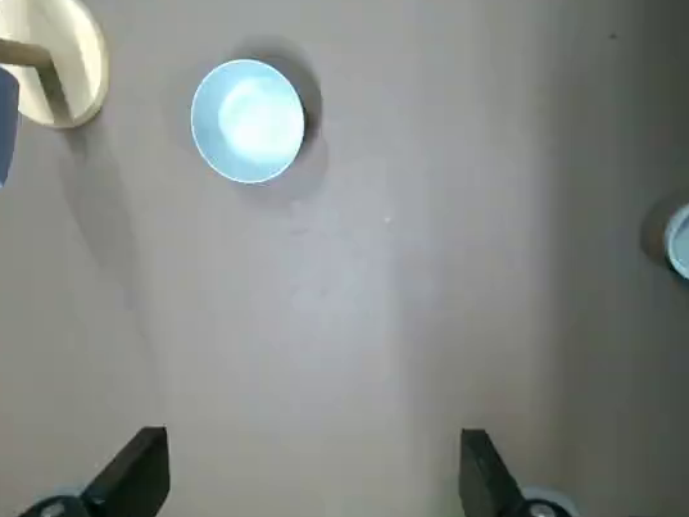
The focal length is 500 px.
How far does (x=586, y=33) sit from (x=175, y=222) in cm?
48.0

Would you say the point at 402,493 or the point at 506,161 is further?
the point at 402,493

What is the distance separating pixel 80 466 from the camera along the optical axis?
2.406 ft

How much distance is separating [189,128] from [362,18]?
22.4cm

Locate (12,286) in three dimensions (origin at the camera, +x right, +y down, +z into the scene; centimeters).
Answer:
(-45.1, 3.8, 66.8)

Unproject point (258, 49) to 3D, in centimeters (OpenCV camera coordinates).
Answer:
(-9.0, -22.0, 52.9)

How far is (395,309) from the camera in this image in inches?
22.68

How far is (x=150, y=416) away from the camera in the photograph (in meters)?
0.683

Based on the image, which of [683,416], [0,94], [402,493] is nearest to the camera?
[0,94]

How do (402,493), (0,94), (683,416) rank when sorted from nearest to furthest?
1. (0,94)
2. (683,416)
3. (402,493)

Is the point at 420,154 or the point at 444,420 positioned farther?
the point at 444,420

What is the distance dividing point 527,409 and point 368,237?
0.276 metres

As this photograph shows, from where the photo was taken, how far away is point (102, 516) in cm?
10.3

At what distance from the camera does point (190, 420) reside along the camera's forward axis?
67.2 cm

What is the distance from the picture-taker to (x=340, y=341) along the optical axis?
59.9cm

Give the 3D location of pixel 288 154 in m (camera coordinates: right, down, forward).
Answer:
(-0.061, -0.112, 0.540)

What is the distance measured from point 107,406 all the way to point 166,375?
115mm

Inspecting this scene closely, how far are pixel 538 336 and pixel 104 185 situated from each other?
54.0 cm

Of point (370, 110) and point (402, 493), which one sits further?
point (402, 493)

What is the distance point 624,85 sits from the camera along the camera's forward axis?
1.562 ft

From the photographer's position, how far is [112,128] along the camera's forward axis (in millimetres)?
582

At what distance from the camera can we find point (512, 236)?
0.531 metres

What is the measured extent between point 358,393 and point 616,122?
1.340ft
